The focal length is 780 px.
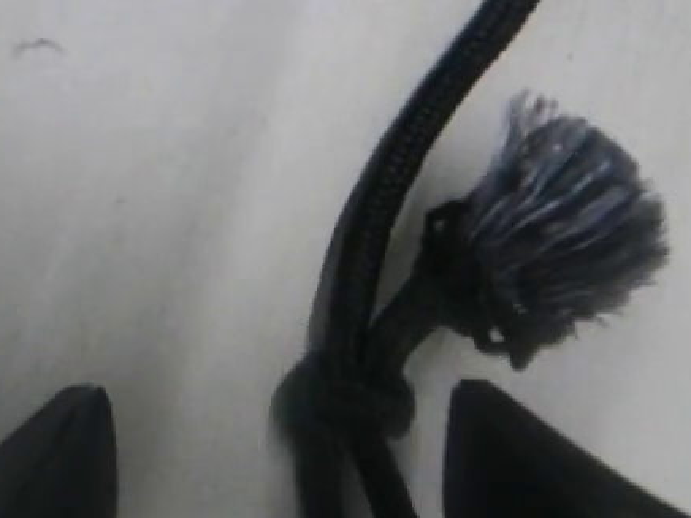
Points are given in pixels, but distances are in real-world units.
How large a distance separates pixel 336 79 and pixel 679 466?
0.10 m

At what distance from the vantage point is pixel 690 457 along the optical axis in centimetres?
16.6

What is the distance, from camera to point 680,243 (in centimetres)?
16.1

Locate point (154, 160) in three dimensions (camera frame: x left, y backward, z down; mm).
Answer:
(31, -125, -16)

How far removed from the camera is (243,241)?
13.2 centimetres

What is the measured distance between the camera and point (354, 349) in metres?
0.13

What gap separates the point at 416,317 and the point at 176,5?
64 mm

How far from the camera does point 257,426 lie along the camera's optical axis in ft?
0.45

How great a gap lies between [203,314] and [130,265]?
0.01 meters

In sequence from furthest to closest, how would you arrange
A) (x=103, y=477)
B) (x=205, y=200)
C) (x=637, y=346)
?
(x=637, y=346), (x=205, y=200), (x=103, y=477)

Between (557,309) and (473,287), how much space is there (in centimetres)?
1.3

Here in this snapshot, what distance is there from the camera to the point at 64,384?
124 millimetres

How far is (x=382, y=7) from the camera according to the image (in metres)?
0.14

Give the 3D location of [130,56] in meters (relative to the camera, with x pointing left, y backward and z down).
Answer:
(0.034, -0.122, -0.032)

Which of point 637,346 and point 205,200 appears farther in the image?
point 637,346

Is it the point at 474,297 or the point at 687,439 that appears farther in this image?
the point at 687,439

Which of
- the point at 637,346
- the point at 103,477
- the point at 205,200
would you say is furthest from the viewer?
the point at 637,346

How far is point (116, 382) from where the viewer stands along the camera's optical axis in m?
0.13

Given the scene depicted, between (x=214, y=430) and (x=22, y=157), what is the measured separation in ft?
0.18

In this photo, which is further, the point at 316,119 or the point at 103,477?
the point at 316,119

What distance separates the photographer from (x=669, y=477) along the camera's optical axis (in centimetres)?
16.5

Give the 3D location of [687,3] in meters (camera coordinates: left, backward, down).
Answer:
(-0.065, -0.157, -0.049)

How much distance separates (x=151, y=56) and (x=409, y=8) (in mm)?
46
